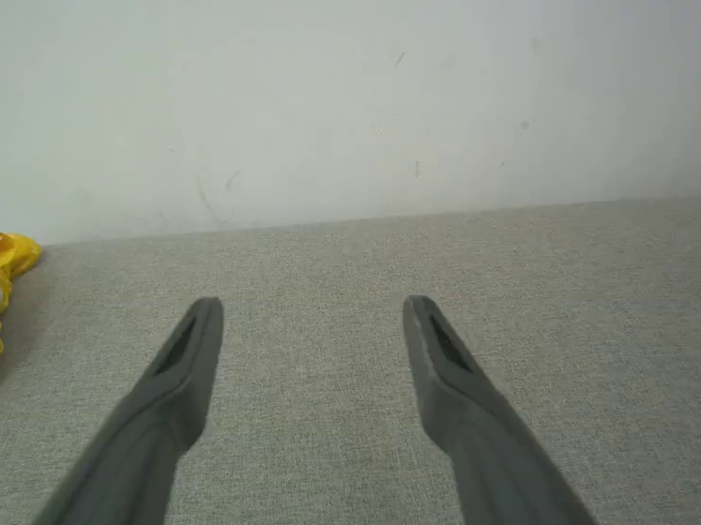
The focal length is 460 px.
In camera coordinates, the spot at pixel (257, 161) has a depth of 541 mm.
The depth of the spot at pixel (195, 11) is 435 mm.
From the lens, the spot at pixel (472, 234) is about 410 mm away.
The z-distance from the camera to the spot at pixel (202, 250) is 406 mm.
Between the spot at pixel (343, 448) and the spot at pixel (219, 179), the nearer to the camera turns out to be the spot at pixel (343, 448).
Looking through the camera, the spot at pixel (418, 66) is about 491 mm away.
Between the spot at pixel (418, 66) and the spot at pixel (219, 179), the distance is 264 mm.
